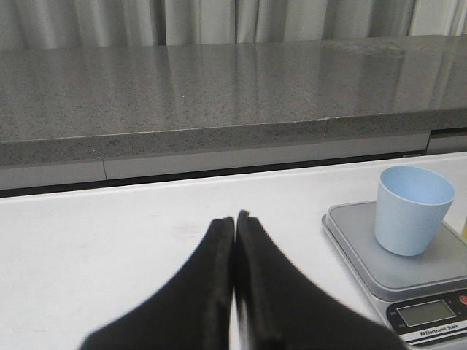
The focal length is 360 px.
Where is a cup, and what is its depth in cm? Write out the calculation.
Pixel: (406, 230)
Opposite edges: (402, 254), (421, 167)
Apparent size = √((421 − 402)² + (254 − 167)²) = 89 px
Physical size ≈ 10.1 cm
Distance = focal length × physical size ÷ apparent size = 360 × 10.1 ÷ 89 = 40.9 cm
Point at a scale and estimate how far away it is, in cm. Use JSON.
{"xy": [417, 293], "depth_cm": 37.3}
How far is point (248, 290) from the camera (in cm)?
8.6
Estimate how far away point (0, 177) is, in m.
0.559
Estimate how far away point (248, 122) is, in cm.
59.5
